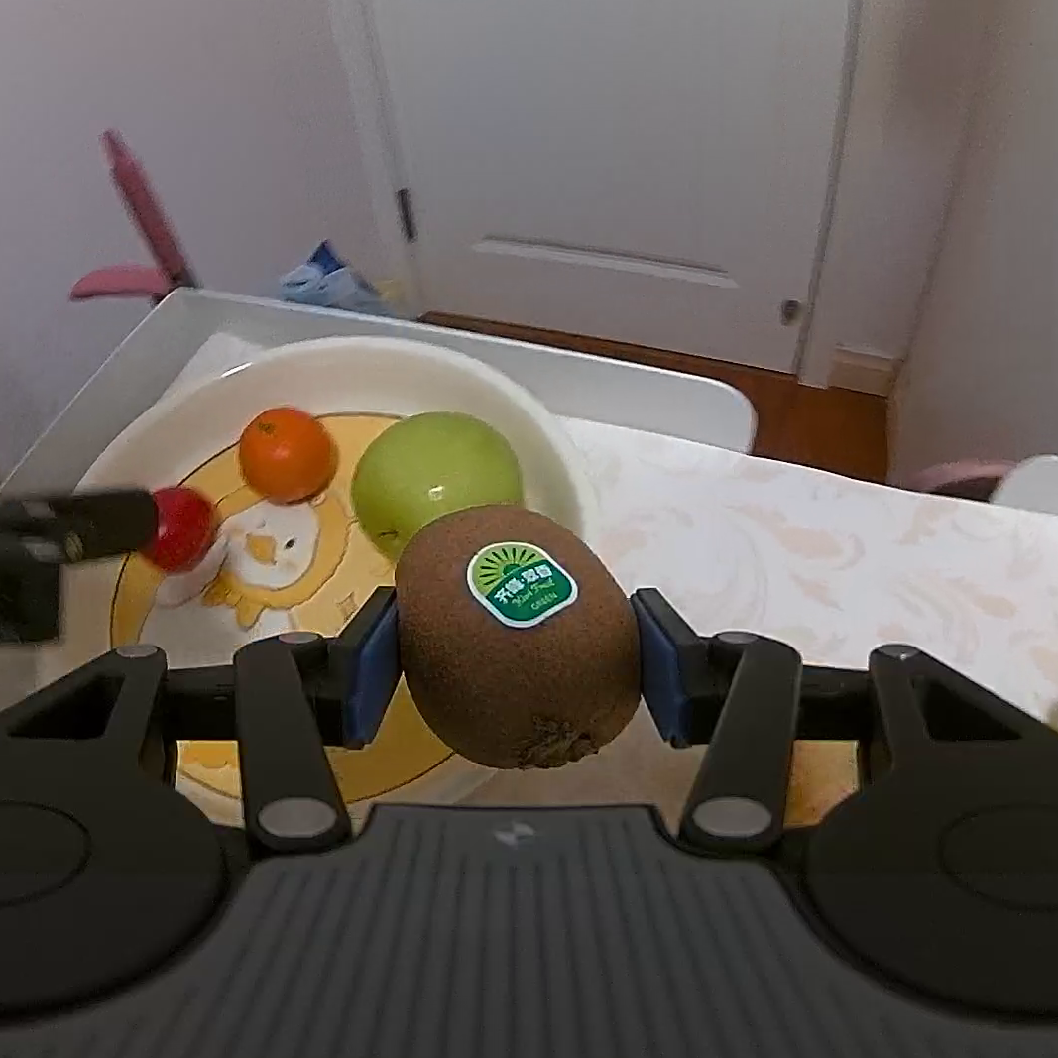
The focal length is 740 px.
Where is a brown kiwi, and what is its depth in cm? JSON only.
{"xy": [518, 642], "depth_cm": 11.6}
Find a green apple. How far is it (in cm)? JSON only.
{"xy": [437, 464], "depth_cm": 22.3}
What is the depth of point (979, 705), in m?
0.071
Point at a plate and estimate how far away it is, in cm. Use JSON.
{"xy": [402, 359], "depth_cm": 28.8}
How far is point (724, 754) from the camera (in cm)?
6.8
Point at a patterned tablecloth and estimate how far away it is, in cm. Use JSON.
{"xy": [848, 552], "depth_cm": 24.5}
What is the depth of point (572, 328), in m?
1.445
